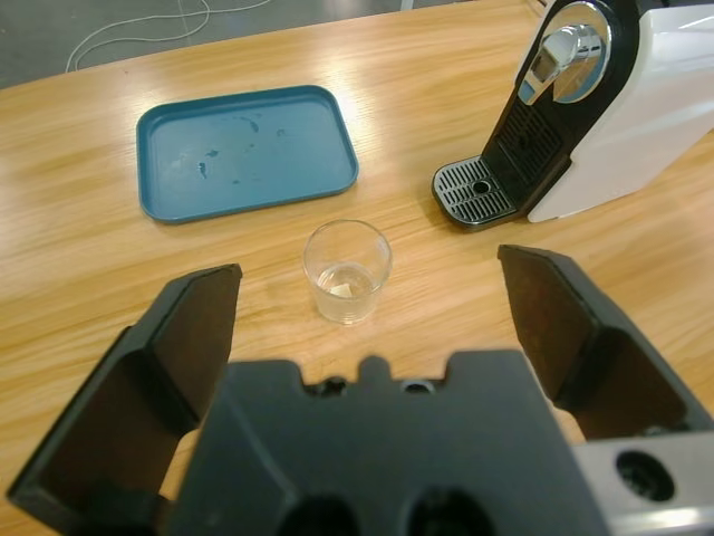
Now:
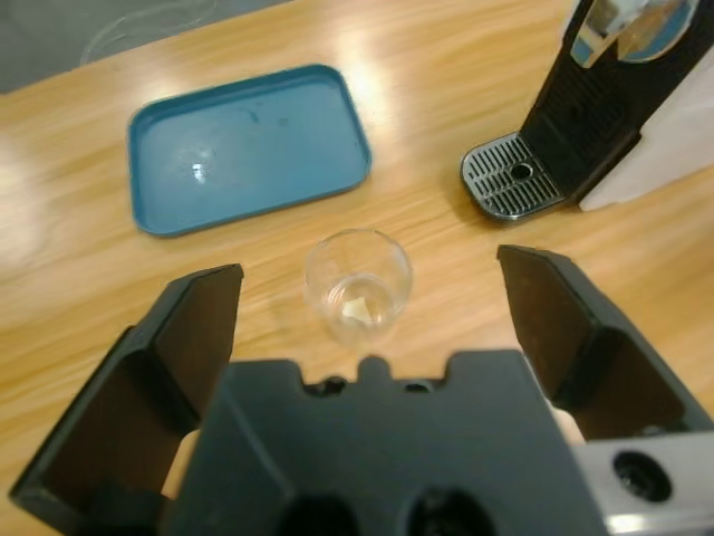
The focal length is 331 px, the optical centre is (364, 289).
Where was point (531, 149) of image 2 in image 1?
[490, 169]
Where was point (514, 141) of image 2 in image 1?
[477, 162]
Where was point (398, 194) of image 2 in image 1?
[380, 200]
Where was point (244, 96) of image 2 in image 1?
[246, 107]
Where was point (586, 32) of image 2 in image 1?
[530, 77]
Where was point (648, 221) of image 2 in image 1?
[582, 233]
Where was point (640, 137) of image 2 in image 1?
[571, 163]
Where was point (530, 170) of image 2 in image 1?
[488, 186]
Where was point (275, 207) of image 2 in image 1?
[272, 203]
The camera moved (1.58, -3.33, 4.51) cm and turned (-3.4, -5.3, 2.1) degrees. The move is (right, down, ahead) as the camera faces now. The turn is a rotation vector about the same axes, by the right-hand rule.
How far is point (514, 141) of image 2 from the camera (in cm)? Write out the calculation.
In image 1: (477, 162)
Lens distortion: small
Without the rotation = (477, 162) rotated by (3.4, 5.3, -2.1) degrees = (510, 129)
Parallax in y = 129 − 141 = -12 px
Pixels from centre = 129 − 289 = -160 px
Depth = (focal length × move down − pixels from centre × move ahead) ÷ parallax = (331 × (-3.33) − (-160) × 4.51) ÷ (-12) = (-1102.23 − (-721.6)) ÷ (-12) = -380.63 ÷ (-12) = 31.7 cm
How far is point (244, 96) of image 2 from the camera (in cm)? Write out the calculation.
In image 1: (246, 107)
Lens distortion: small
Without the rotation = (246, 107) rotated by (3.4, 5.3, -2.1) degrees = (269, 90)
Parallax in x = 269 − 244 = 25 px
Pixels from centre = 269 − 364 = -95 px
Depth = (focal length × move right − pixels from centre × move ahead) ÷ parallax = (331 × 1.58 − (-95) × 4.51) ÷ 25 = (522.98 − (-428.45)) ÷ 25 = 951.43 ÷ 25 = 38.1 cm
